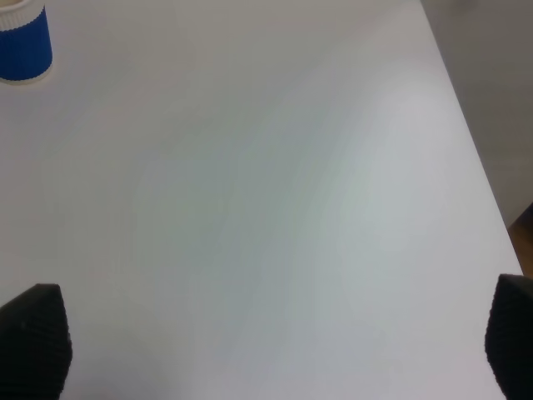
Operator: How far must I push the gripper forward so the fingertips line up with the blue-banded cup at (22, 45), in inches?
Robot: 11.7
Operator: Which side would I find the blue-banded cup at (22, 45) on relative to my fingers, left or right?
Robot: left
